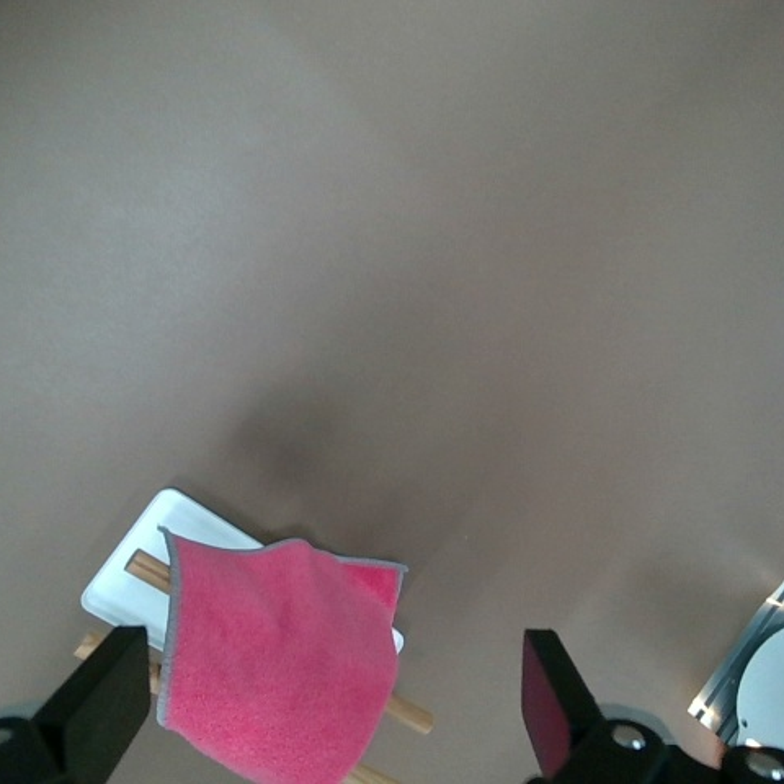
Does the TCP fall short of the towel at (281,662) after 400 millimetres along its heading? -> No
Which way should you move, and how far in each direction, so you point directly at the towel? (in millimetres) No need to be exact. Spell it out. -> Fifty millimetres left, one hundred seventeen millimetres down
